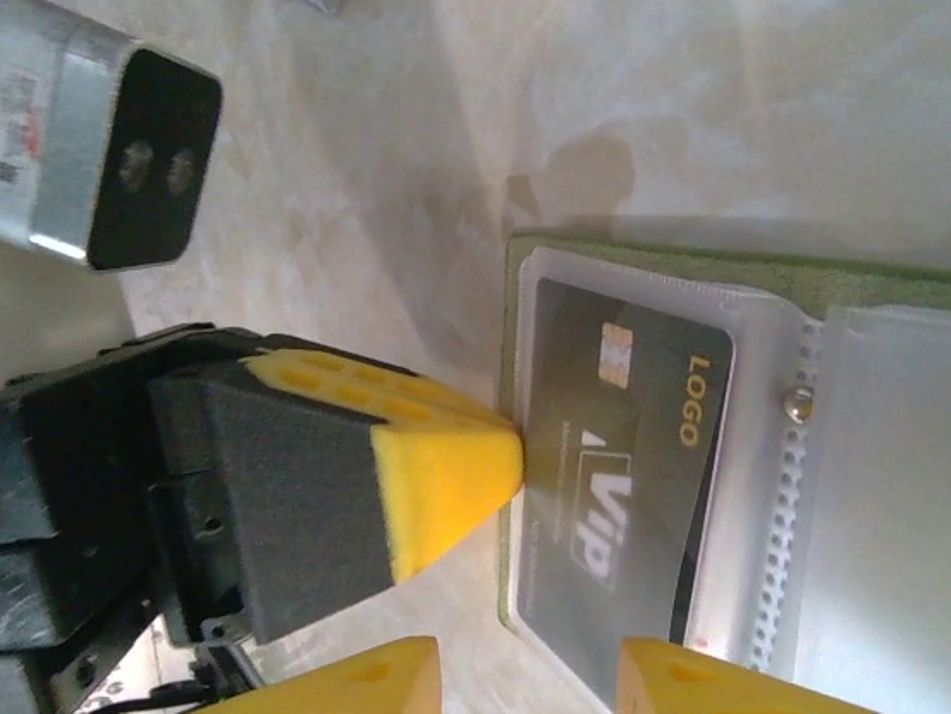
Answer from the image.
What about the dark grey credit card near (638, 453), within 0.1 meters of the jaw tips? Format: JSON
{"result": true}
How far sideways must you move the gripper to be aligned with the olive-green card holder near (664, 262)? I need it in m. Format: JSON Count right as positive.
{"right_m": 0.026}
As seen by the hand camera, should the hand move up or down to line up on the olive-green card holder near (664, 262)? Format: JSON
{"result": "up"}
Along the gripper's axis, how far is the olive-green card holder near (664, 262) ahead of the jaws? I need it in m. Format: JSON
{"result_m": 0.060}
